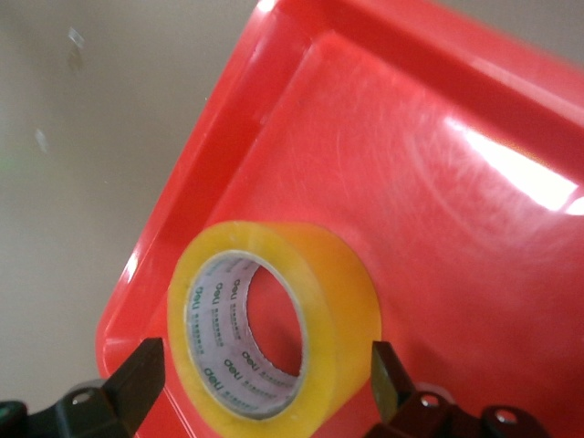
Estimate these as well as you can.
Less than 10 centimeters from the camera: is that where the tray at pixel (511, 174) is? Yes or no?

no

What's the distance from my viewpoint to pixel (168, 194) (cm)? A rough figure will do. Reply in plain English.

Seen from the camera, pixel (168, 194) lies at a depth of 24 centimeters.

Verify: pixel (161, 215) has smaller depth from the camera than pixel (449, 128). Yes or no?

no

Tell me the distance from the viewpoint to pixel (29, 143). Use cm. A rough figure will do. Reply in plain English.

Measured from the camera, pixel (29, 143) is 44 centimeters away.

which one closer to camera, pixel (246, 243) or pixel (91, 163)? Reply in plain English.

Weighing pixel (246, 243) against pixel (91, 163) for camera distance, the nearer is pixel (246, 243).

How far does pixel (186, 286) lie from the point of view of this shot (cm)? A rough figure will do. Reply in plain English.

Measured from the camera, pixel (186, 286) is 20 centimeters away.

What is the Euclidean distance between the tray at pixel (511, 174) and pixel (246, 243) (cm)? A rough figure will do. Reply in plain English.

The distance separating the tray at pixel (511, 174) and pixel (246, 243) is roughly 12 centimeters.

I'm wondering how far pixel (186, 286) is from pixel (449, 128). Use cm. A rough figure will do. Reply in plain English.

The vector from pixel (449, 128) to pixel (186, 286) has a length of 16 centimeters.

